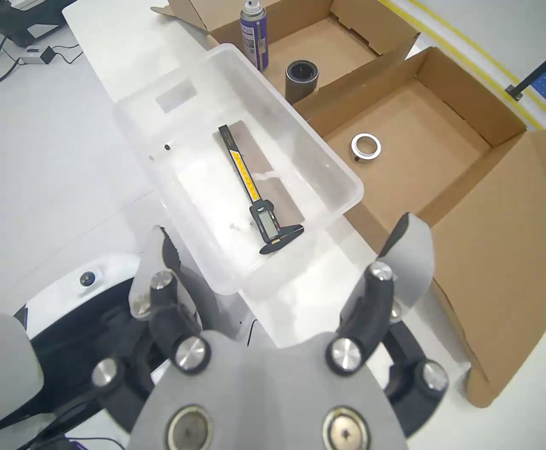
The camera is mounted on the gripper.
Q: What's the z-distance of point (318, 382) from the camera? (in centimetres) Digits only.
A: 5.2
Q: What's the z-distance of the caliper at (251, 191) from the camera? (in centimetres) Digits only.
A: 31.8
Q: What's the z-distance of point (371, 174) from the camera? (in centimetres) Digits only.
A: 33.4
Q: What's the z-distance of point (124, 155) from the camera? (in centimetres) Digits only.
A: 117.3
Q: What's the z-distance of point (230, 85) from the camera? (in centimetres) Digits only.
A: 34.7
